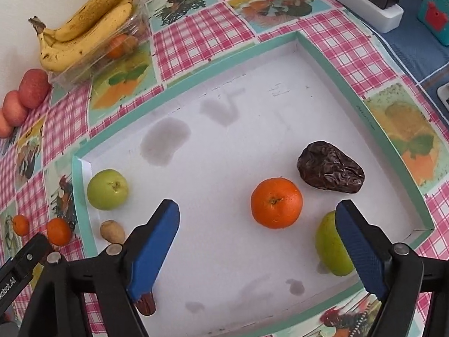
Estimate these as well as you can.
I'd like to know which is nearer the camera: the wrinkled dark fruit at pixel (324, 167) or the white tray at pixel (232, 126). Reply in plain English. The wrinkled dark fruit.
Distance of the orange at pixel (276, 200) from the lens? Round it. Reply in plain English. 16cm.
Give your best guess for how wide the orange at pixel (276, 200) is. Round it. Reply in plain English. roughly 4cm
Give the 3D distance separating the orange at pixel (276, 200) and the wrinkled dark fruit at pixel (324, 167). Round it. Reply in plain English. That's roughly 4cm.
